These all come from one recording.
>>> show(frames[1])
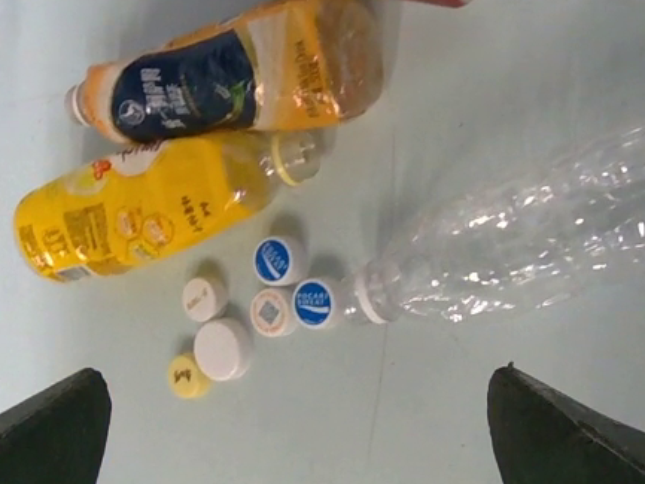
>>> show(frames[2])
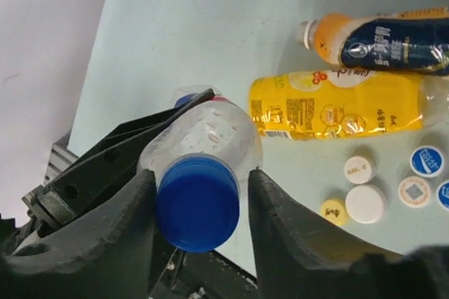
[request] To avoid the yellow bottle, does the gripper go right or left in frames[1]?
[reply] right
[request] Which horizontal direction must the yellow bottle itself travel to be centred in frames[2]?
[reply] left
